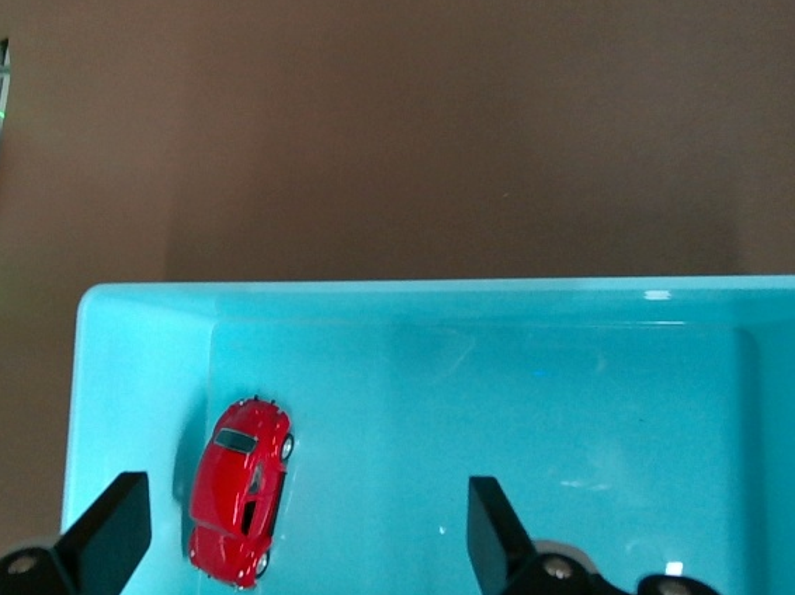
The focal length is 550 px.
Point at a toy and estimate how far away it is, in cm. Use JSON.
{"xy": [238, 487], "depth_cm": 30.1}
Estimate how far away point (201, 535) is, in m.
0.309
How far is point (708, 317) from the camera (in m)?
0.257
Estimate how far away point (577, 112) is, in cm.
30.4
